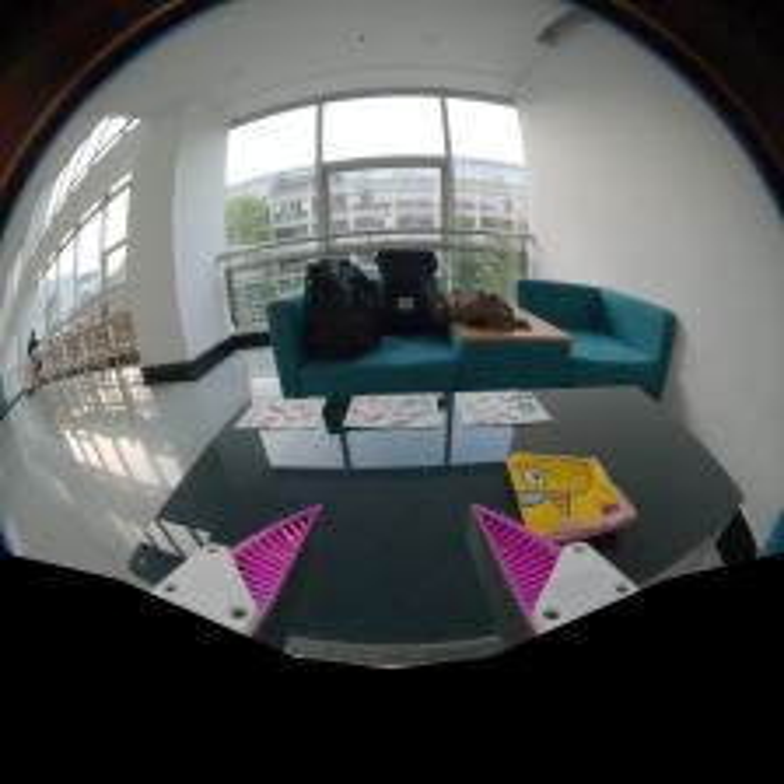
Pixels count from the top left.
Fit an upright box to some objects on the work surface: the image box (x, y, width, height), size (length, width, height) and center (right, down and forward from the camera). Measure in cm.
- yellow cartoon pouch: [508, 452, 129, 90], [18.0, 16.5, 3.9], [27.1, 16.3, 38.8] cm

